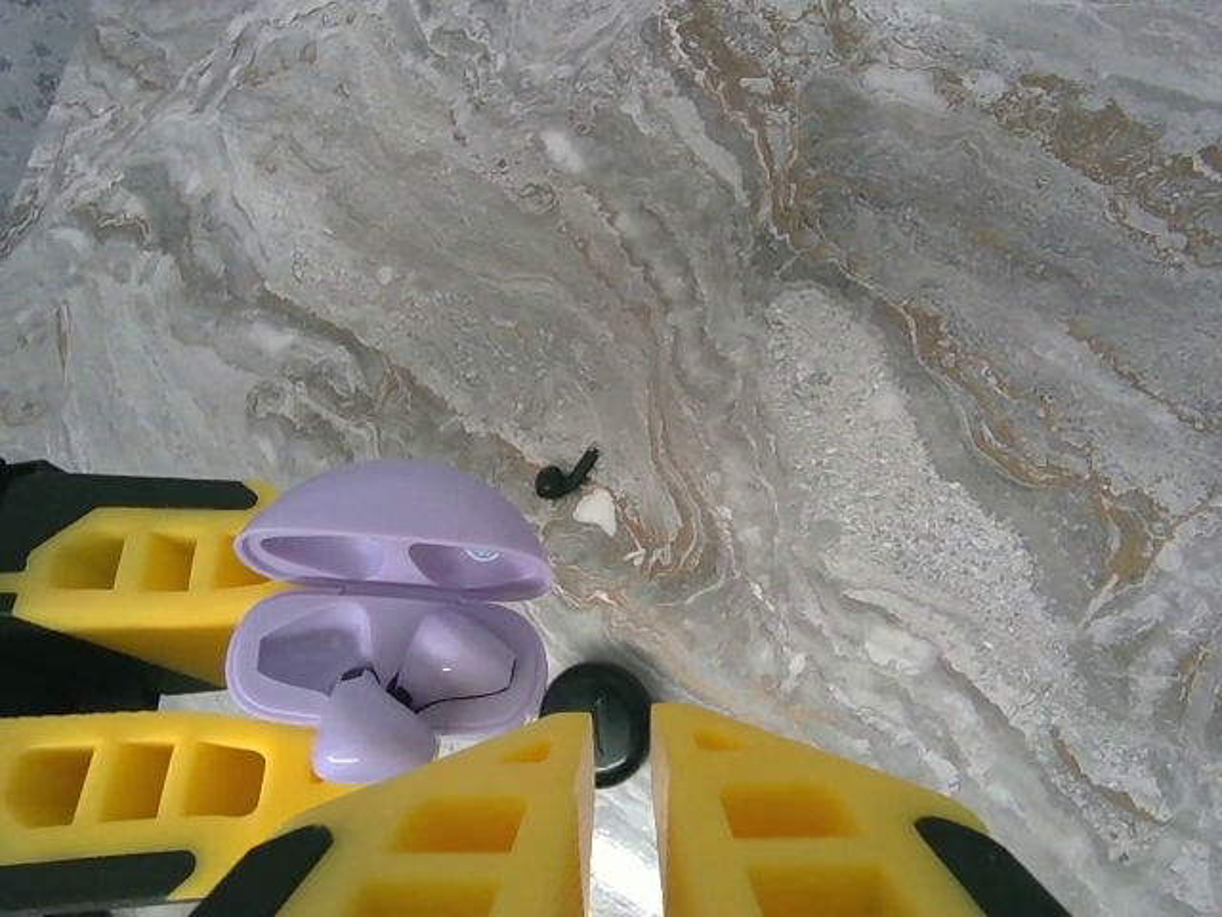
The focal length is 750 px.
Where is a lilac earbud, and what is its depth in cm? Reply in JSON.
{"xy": [371, 740], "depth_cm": 10.4}
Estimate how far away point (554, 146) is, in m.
0.370
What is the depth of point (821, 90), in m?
0.322
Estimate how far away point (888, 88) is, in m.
0.311
